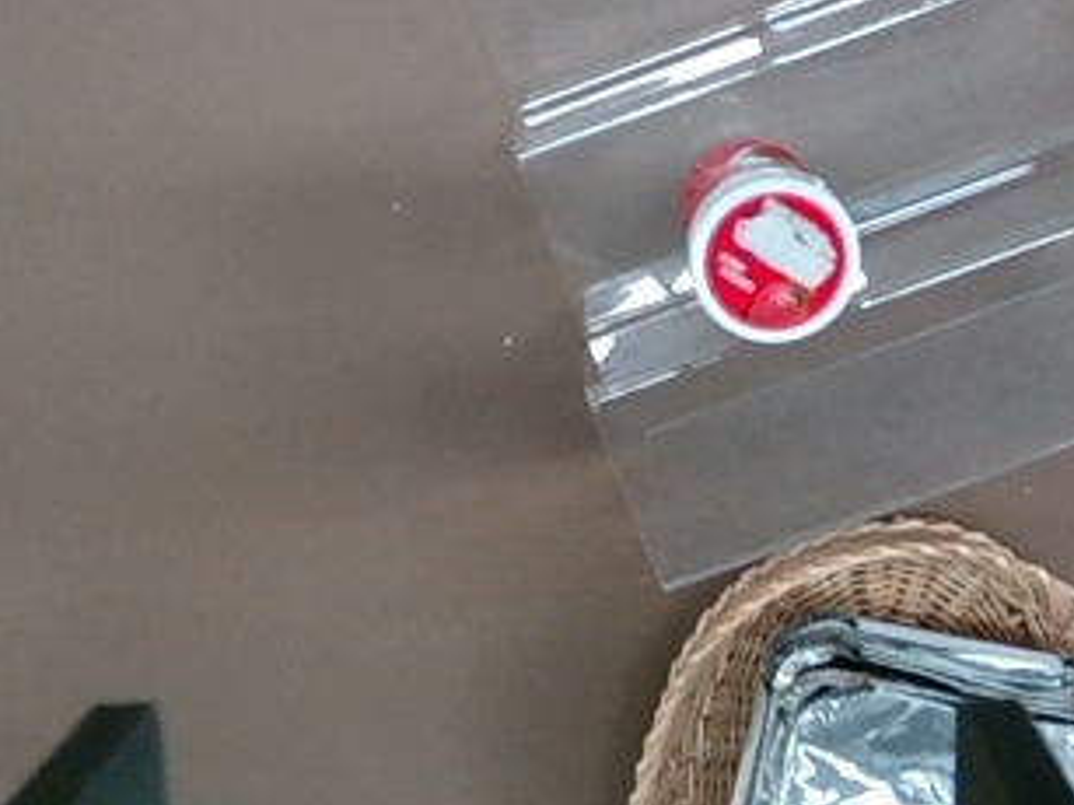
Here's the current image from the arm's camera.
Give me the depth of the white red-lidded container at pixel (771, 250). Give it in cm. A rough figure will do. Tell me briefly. The range from the camera to the white red-lidded container at pixel (771, 250) is 41 centimeters.
